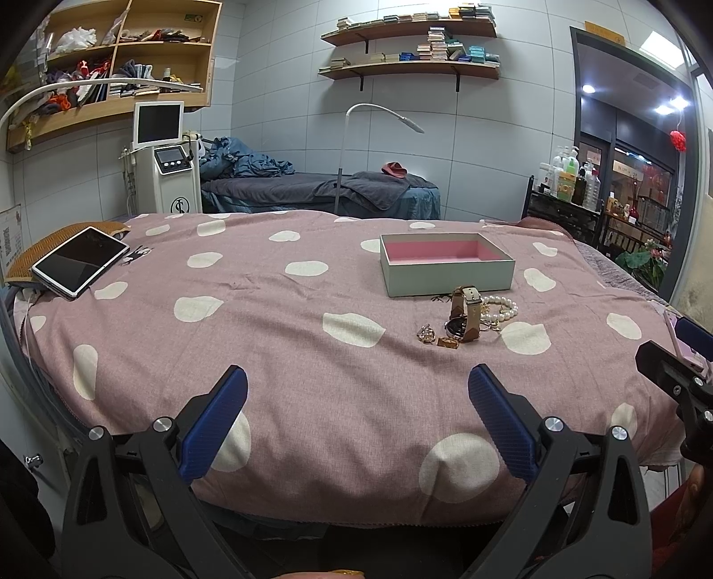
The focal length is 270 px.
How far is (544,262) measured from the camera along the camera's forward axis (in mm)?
459

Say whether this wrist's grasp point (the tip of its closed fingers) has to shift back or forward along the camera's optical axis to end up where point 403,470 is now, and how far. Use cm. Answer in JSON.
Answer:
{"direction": "forward", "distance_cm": 3.8}

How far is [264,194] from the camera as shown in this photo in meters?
1.406

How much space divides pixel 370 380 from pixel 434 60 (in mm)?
1670

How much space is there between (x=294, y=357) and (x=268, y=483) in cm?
12.3

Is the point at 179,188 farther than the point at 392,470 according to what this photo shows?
Yes

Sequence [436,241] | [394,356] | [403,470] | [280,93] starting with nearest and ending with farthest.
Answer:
[403,470], [394,356], [436,241], [280,93]

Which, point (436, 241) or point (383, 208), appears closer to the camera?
point (436, 241)

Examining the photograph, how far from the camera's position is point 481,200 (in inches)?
57.65

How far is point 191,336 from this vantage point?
0.261 meters

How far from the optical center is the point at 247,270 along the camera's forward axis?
1.383 ft

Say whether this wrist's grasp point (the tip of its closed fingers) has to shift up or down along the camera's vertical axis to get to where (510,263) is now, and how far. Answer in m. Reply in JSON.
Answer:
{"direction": "up", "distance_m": 0.070}

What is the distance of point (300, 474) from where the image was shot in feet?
0.556

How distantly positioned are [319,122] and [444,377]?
2144mm

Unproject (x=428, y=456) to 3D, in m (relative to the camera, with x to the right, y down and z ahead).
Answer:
(0.054, 0.126, 0.171)

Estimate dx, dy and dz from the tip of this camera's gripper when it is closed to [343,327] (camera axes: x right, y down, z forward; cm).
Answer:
(-1.3, 0.7, 15.5)

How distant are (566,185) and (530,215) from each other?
0.220 m

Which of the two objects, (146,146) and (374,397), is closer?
(374,397)

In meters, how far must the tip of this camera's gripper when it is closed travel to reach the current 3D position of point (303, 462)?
0.114

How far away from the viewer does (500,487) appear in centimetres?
14.4

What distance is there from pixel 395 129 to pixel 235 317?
5.619 feet

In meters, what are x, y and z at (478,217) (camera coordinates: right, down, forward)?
(0.748, -0.426, 1.514)

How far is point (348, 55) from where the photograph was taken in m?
1.480

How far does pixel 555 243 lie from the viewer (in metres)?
0.563

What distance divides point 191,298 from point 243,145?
1966 millimetres

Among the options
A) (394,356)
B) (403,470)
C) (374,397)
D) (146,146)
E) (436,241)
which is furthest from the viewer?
(146,146)

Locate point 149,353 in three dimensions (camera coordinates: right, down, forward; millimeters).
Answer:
(-223, 71, 227)
